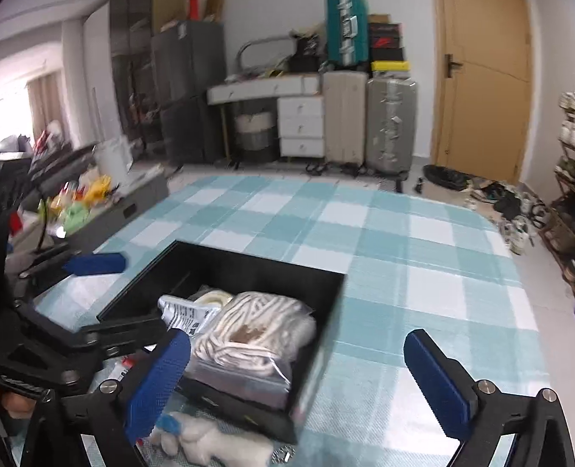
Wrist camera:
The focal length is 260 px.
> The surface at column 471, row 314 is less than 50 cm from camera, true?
Yes.
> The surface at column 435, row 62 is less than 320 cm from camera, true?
Yes.
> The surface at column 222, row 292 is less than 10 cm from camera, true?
No.
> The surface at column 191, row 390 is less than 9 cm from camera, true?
No.
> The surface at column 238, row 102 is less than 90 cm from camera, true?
No.
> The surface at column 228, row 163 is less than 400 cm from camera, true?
Yes.
